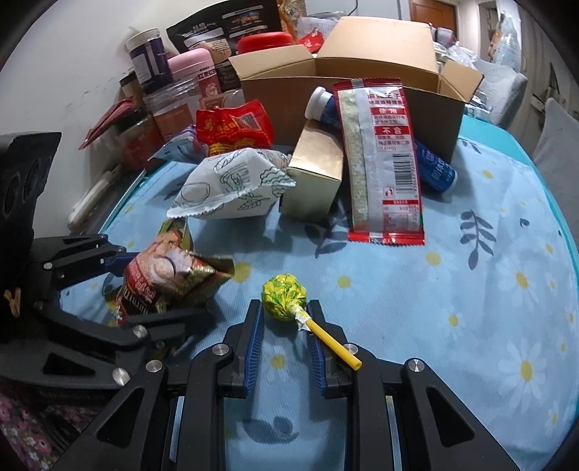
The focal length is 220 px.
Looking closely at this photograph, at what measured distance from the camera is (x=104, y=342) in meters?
0.067

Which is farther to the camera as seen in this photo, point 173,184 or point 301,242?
point 173,184

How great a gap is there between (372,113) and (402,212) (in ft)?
0.255

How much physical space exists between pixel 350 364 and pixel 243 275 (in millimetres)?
98

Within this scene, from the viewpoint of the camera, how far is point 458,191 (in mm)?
166

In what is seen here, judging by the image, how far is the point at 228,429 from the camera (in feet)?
0.286

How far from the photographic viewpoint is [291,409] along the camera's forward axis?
92 millimetres

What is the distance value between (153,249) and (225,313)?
0.059 meters

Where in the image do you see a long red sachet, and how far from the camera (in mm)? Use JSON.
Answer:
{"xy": [384, 163], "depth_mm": 140}

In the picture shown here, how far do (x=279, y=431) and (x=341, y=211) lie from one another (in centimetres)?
15.7

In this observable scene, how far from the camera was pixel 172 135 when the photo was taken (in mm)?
272

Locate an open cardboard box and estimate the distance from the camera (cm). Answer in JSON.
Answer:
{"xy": [362, 73], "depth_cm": 29.4}

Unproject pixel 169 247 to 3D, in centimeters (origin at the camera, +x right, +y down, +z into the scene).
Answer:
(-6.5, 0.0, 11.5)

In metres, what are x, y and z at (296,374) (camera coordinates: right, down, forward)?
(0.006, 0.067, 0.104)

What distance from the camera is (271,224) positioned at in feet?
0.570

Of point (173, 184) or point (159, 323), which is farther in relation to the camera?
point (173, 184)

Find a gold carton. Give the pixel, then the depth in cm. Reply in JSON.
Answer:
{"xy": [315, 174], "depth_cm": 13.4}

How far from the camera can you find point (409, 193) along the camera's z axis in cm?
13.6

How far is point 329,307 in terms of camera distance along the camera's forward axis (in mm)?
125

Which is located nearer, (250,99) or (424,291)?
(424,291)

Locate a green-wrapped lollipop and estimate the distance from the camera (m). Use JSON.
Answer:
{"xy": [284, 297], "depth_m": 0.111}
